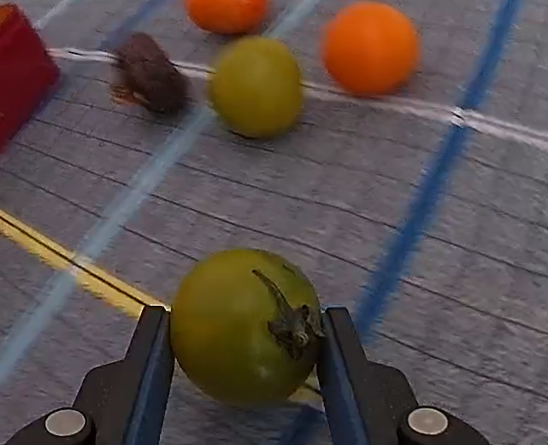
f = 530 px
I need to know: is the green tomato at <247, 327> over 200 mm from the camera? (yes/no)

No

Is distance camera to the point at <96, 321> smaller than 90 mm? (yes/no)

No

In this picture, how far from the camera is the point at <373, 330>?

Approx. 141 mm

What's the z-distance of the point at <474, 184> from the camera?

Approx. 161 mm

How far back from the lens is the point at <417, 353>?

Approx. 133 mm

